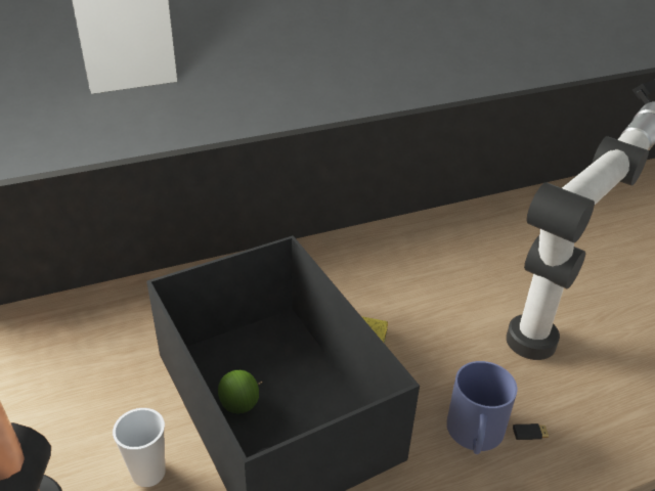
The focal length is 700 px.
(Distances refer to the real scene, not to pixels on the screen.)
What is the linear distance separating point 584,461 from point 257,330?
0.581m

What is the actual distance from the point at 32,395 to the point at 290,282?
46.6cm

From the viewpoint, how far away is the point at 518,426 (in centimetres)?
109.5

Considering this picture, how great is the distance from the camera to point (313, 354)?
121.5 cm

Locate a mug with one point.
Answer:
[477, 417]

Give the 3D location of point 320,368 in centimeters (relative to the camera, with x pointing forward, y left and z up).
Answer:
(118.9, 1.1, -21.0)

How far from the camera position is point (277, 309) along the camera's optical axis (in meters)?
1.285

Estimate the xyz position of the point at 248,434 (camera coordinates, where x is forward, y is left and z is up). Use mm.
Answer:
(1079, 123, -292)

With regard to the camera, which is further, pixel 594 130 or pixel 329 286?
pixel 594 130

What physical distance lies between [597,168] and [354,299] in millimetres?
493

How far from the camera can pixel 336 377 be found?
117.4 centimetres

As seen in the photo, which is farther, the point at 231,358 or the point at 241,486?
the point at 231,358

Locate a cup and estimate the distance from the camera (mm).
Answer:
(138, 435), 1008 mm

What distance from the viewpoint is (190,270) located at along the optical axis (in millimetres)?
1130

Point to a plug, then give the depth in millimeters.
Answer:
(529,432), 1086 millimeters

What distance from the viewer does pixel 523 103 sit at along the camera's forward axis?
1.505 m

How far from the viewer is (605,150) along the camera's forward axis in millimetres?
1222

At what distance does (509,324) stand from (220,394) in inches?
20.67

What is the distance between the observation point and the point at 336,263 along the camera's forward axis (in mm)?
1419

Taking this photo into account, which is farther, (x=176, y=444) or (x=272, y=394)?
(x=272, y=394)
